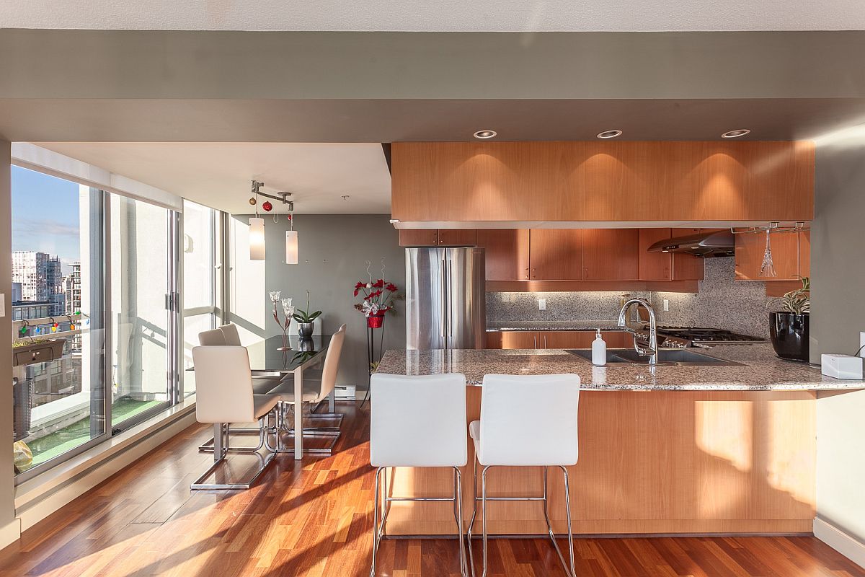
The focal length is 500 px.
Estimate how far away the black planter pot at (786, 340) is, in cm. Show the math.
Endpoints: (789, 311), (789, 360)
Physical size ~ 29.3 cm
Apparent size = 360 - 311 = 49 px
Depth = focal length * physical size / apparent size = 500 * 29.3 / 49 = 299.0 cm
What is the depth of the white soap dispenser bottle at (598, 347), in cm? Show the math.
Endpoints: (598, 329), (598, 366)
Physical size ~ 22.3 cm
Apparent size = 366 - 329 = 37 px
Depth = focal length * physical size / apparent size = 500 * 22.3 / 37 = 301.4 cm
